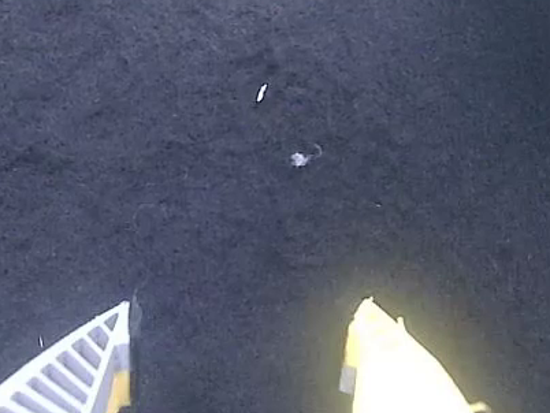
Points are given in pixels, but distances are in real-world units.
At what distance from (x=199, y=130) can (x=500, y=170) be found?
13.1 cm

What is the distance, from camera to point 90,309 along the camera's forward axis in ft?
0.568

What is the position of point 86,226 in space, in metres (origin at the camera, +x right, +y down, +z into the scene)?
(-0.056, 0.006, 0.182)

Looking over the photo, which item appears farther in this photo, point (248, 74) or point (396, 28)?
point (396, 28)

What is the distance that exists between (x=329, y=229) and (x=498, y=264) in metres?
0.074

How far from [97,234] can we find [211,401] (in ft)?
0.197

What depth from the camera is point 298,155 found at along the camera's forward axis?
0.226 metres

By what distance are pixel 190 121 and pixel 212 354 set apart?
0.079 meters

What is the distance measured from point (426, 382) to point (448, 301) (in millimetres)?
130

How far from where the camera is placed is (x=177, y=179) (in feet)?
0.660

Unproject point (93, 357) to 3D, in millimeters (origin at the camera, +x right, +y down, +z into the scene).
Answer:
(-34, 29, 114)

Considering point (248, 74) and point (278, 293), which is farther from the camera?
point (248, 74)

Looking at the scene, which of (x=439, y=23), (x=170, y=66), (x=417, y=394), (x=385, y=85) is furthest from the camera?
(x=439, y=23)

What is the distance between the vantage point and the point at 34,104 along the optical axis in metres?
0.189

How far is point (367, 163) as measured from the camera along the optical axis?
0.239m

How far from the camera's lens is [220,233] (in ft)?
0.661

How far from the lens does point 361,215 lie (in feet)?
0.752

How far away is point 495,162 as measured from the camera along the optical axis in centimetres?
27.0

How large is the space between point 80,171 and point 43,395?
0.326 feet

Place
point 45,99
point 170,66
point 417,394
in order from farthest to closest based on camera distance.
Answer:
point 170,66
point 45,99
point 417,394

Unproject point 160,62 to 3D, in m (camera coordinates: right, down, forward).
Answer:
(-0.039, -0.050, 0.215)

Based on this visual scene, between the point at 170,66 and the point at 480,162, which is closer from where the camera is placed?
the point at 170,66

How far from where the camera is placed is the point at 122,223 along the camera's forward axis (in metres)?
0.187
